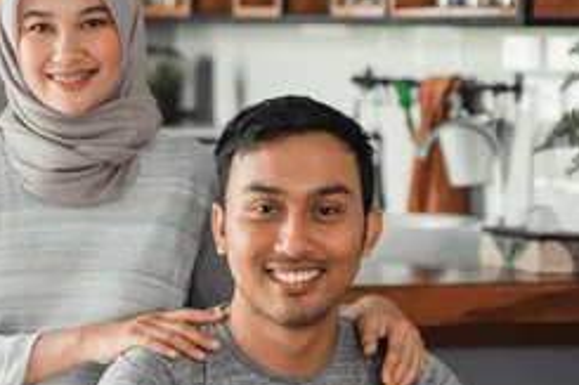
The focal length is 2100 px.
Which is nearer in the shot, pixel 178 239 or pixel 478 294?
pixel 178 239

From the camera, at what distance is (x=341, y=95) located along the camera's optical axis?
6.14 metres

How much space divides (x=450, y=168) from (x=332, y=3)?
0.65 m

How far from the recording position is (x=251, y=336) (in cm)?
234

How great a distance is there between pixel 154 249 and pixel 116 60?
0.81 ft

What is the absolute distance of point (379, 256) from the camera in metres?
4.99

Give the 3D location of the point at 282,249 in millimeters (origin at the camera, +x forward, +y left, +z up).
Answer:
(2296, 8, -62)

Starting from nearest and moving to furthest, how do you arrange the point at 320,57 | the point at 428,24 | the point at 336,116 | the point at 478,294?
the point at 336,116 → the point at 478,294 → the point at 428,24 → the point at 320,57

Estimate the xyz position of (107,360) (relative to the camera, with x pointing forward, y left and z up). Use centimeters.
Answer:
(249, 22, -20)

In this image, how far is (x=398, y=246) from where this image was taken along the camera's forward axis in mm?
4992

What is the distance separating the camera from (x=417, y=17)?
515 centimetres

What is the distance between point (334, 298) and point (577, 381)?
6.40 feet

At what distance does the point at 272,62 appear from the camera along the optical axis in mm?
6584

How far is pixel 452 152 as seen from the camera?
5226 millimetres

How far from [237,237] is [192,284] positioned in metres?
0.46

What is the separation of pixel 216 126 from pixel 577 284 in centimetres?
306

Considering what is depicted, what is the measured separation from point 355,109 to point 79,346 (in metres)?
3.55

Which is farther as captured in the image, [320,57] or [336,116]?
[320,57]

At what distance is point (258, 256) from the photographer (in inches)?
90.9

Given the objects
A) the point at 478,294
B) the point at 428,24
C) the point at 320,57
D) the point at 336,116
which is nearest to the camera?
the point at 336,116

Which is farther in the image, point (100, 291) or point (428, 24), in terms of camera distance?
point (428, 24)

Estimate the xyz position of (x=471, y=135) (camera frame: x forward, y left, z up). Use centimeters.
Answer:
(520, -45, 14)

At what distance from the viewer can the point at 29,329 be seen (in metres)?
2.66
